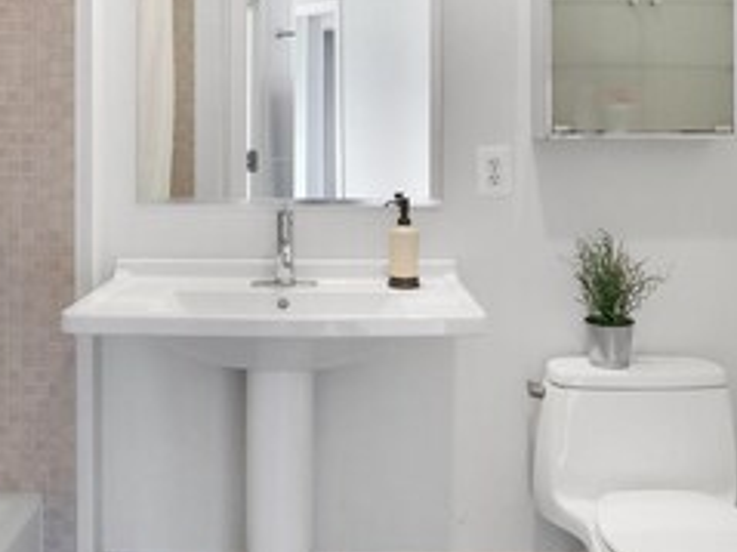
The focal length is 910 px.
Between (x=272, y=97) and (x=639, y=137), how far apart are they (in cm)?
89

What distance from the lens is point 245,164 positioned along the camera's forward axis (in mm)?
2243

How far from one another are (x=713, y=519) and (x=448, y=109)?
107cm

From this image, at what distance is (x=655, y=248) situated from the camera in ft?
7.54

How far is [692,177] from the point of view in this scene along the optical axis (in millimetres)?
2284

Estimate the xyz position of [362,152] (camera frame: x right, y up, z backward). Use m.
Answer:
(-0.02, 0.31, -2.25)

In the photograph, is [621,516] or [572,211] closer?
[621,516]

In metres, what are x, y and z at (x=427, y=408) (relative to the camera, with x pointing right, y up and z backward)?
(0.14, -0.32, -2.34)

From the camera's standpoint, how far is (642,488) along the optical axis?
2.16 metres

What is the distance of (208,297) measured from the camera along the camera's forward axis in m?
2.18

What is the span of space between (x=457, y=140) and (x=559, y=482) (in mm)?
830

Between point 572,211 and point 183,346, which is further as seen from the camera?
point 572,211

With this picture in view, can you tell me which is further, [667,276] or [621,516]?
[667,276]

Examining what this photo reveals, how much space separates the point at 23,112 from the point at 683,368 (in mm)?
1668

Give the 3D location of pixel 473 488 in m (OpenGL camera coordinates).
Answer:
(0.26, -0.51, -2.37)

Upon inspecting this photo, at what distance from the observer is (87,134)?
2.15 meters

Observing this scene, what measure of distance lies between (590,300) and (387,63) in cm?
77

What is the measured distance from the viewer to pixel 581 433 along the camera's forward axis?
2.16m

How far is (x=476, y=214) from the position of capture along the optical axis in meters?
2.28

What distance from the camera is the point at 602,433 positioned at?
7.08ft

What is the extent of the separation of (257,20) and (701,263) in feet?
4.12
